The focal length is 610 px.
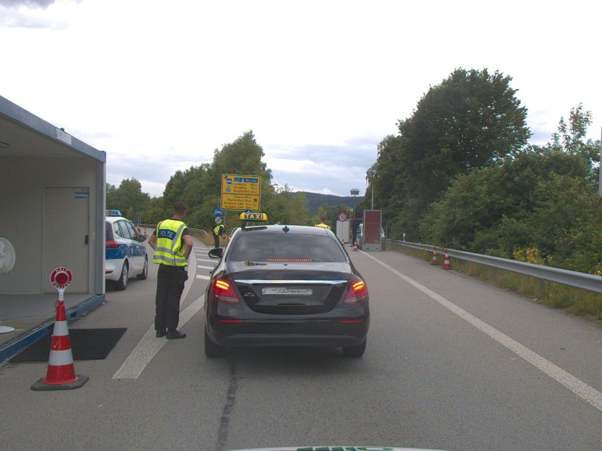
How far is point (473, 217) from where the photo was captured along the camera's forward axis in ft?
78.5

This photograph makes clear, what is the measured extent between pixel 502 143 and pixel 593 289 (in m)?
30.6

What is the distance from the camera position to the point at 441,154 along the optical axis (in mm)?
40038

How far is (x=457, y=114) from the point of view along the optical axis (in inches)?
1587

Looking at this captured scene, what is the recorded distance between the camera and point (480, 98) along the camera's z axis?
41.0 metres

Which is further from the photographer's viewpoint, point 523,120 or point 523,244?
point 523,120

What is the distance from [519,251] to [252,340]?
1344cm

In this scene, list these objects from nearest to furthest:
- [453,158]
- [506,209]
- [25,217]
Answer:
[25,217] → [506,209] → [453,158]

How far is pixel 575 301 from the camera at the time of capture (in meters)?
11.7

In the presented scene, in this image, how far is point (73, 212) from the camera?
1195cm

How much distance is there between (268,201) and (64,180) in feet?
165

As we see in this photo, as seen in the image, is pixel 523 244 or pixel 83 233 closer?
pixel 83 233

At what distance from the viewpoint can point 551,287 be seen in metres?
13.3

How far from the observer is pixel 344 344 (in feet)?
19.7

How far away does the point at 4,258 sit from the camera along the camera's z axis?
7.56 metres

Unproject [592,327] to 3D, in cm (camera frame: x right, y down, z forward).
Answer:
(456, 152, 943)

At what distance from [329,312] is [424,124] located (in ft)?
121

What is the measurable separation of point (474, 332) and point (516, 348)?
3.98 ft

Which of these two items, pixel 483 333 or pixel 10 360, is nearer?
pixel 10 360

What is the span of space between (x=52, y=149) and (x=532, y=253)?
1291 centimetres

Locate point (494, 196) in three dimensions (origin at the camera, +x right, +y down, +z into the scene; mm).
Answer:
(7510, -1081, 23407)

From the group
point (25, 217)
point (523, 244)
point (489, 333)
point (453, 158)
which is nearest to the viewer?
point (489, 333)

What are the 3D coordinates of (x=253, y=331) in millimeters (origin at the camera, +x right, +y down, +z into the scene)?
(-470, 998, 5991)
